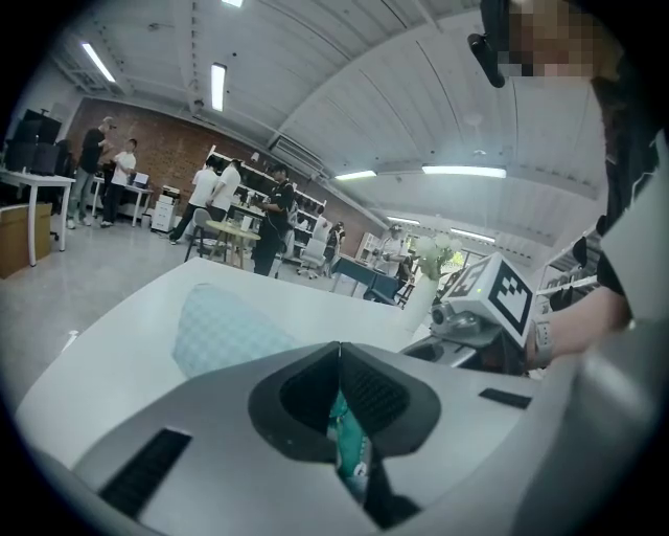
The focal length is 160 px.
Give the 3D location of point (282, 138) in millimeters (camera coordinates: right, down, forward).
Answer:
(-1233, -2849, 2838)

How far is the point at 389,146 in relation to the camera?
2291 millimetres

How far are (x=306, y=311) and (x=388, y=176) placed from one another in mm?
3908

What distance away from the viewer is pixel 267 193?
3.310 meters

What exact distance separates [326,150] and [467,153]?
2795mm

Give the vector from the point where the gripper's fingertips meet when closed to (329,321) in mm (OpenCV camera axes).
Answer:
(-27, 71, 237)

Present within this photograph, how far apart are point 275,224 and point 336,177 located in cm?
261.1

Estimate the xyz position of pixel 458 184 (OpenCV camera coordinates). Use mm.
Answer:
(2309, -1586, 2415)

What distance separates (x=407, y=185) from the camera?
133.65 inches

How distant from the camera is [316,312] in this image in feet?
1.208

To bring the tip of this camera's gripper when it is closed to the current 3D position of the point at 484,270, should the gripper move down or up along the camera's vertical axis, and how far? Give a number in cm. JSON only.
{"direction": "up", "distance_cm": 5.0}

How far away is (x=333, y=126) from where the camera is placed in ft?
7.293

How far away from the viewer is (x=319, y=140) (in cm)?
280.9

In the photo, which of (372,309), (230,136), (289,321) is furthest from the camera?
(230,136)

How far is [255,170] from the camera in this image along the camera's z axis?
3050 millimetres

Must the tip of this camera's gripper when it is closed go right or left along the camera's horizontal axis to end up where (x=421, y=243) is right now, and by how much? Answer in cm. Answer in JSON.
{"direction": "right", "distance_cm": 23.8}

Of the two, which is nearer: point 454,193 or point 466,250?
point 454,193

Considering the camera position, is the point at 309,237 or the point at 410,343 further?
the point at 309,237

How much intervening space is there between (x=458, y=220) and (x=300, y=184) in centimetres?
452.2

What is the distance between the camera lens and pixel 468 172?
62.79 inches

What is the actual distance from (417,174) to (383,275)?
2.331 metres

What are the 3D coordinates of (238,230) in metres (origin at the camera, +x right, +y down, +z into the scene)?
(-1.048, -0.382, 1.487)

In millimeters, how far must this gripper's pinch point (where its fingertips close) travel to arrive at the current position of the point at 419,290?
422

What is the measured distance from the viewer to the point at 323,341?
26.7cm

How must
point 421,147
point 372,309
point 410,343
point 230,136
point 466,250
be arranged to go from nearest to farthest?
point 410,343 < point 372,309 < point 421,147 < point 230,136 < point 466,250

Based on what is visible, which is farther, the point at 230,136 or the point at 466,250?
the point at 466,250

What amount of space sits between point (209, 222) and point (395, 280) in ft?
8.127
